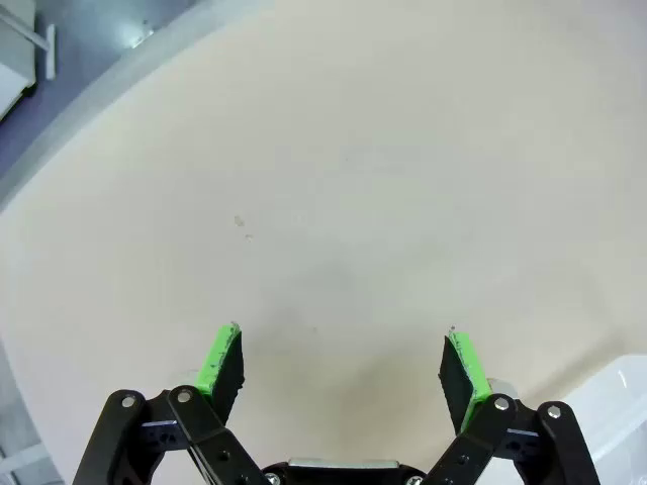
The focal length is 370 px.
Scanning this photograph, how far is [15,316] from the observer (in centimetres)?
28.1

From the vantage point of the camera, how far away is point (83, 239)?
10.74 inches

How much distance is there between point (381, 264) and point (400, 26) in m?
0.189

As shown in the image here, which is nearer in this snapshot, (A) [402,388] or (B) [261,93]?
(A) [402,388]

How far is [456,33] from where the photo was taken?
24.5cm

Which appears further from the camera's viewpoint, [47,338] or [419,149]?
[47,338]

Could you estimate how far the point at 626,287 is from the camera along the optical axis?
20.8 cm

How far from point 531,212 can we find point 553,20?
0.189m

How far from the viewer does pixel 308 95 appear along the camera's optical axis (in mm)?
256

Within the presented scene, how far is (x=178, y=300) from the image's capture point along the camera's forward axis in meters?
0.255

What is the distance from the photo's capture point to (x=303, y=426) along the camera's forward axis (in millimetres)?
234

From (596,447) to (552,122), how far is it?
25.7 centimetres

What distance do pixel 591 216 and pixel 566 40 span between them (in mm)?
159

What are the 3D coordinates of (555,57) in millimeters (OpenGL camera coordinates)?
(193, 159, -232)

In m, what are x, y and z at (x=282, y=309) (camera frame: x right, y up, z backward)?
(-0.028, -0.042, -0.244)

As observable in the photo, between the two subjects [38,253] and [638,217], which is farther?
[38,253]

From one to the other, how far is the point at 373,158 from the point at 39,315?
335 millimetres

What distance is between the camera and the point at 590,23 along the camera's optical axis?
22.9cm

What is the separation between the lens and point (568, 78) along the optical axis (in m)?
0.229

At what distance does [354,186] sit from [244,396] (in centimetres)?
16.6

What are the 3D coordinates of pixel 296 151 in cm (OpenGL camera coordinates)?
(-1.9, 6.8, -25.3)
